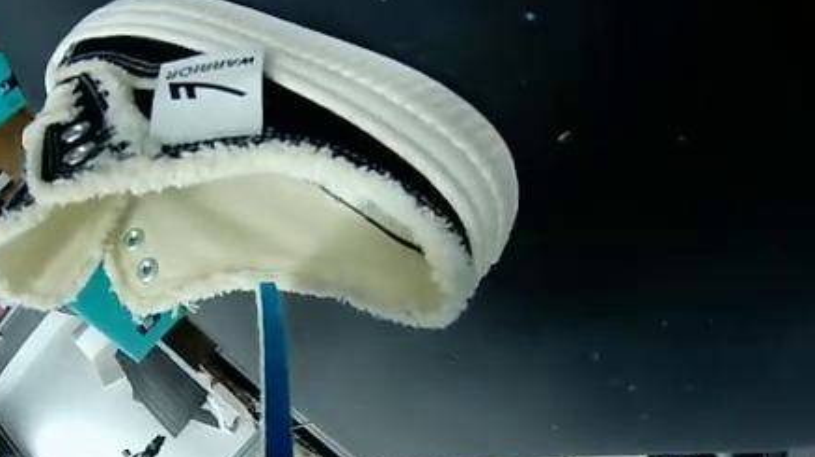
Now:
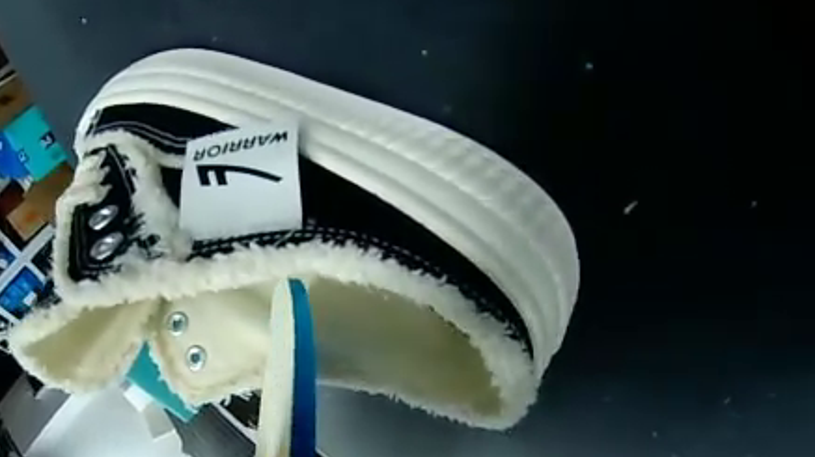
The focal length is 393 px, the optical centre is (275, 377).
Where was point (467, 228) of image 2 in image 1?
[410, 139]
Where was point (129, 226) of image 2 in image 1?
[101, 136]
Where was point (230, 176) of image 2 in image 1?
[199, 91]
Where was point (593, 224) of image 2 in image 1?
[534, 153]
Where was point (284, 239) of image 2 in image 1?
[245, 141]
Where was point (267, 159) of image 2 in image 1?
[234, 78]
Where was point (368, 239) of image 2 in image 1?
[321, 143]
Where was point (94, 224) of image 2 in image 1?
[66, 138]
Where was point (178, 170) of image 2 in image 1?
[149, 90]
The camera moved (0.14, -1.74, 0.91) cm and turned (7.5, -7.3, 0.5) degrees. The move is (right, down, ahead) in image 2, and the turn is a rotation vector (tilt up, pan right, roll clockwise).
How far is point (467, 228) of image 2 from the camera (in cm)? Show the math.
In image 1: (410, 139)
Lens distortion: too large to triangulate
Depth by eye: about 8.0 cm
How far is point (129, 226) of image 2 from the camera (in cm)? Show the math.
In image 1: (101, 136)
Lens distortion: too large to triangulate
Depth by eye: about 10.7 cm
